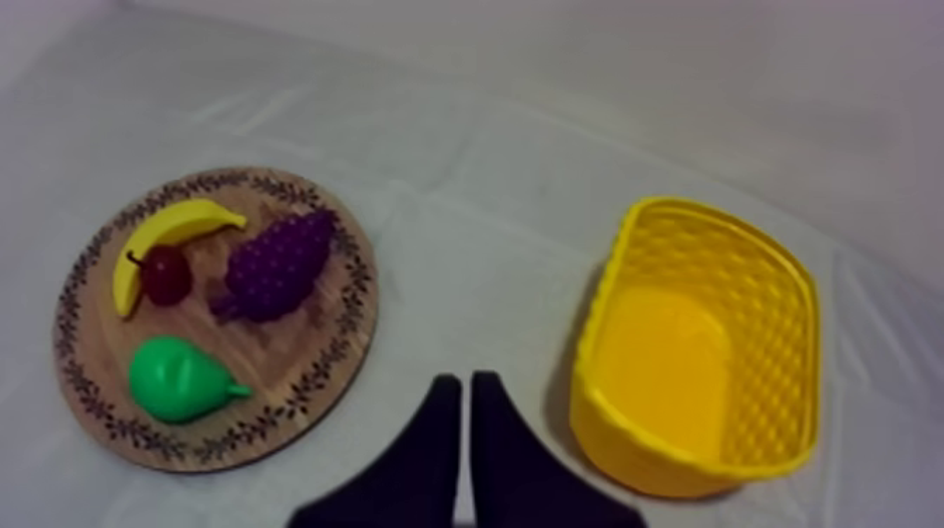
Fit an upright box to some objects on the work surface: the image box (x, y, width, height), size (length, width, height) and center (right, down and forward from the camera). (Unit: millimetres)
- yellow plastic basket: [570, 198, 249, 299]; [222, 185, 108]; [169, 69, 388] mm

